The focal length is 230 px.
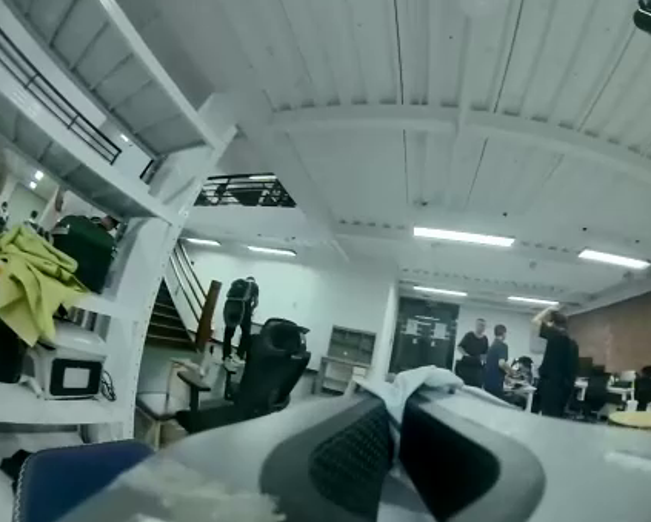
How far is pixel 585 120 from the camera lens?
0.832 meters

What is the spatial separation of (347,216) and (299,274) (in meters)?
1.802

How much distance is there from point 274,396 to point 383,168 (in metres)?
2.175

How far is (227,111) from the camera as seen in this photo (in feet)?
5.174

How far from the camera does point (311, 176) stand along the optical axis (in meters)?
2.756

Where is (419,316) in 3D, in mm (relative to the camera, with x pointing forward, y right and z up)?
(4739, 2045, -1252)

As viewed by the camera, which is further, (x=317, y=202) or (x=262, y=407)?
(x=317, y=202)

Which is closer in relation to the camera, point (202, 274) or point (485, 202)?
point (485, 202)

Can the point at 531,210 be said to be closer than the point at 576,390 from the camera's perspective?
Yes

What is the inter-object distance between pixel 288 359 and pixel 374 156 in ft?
6.301

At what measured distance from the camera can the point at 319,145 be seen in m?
2.238

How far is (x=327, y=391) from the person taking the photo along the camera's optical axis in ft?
12.463

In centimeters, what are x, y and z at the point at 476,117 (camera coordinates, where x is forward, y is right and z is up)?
(125.6, 100.2, 105.2)

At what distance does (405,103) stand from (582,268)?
12.749ft

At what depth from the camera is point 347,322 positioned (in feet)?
13.412

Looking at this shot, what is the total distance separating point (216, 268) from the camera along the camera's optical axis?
5340 mm

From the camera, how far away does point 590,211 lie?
1.425 m
